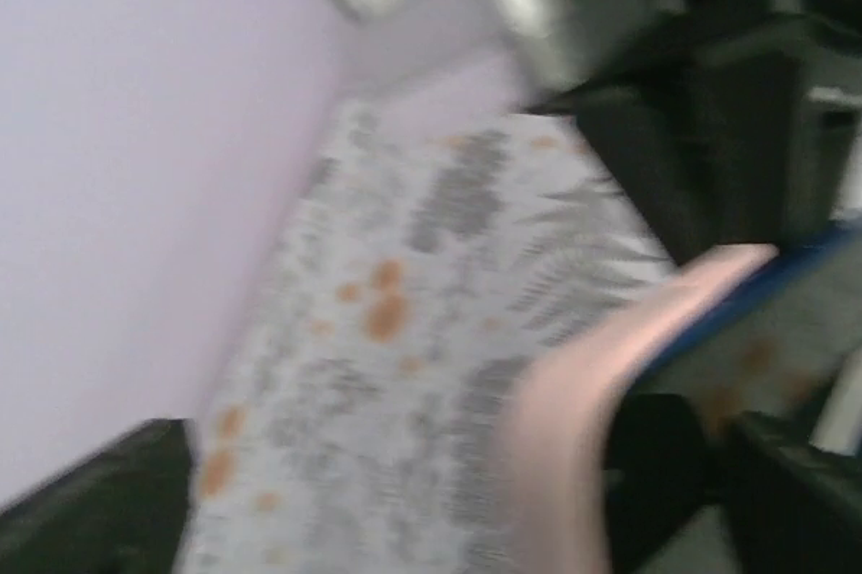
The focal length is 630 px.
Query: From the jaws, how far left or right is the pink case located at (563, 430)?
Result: 1.4 cm right.
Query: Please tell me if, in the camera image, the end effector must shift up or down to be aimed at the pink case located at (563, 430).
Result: Up.
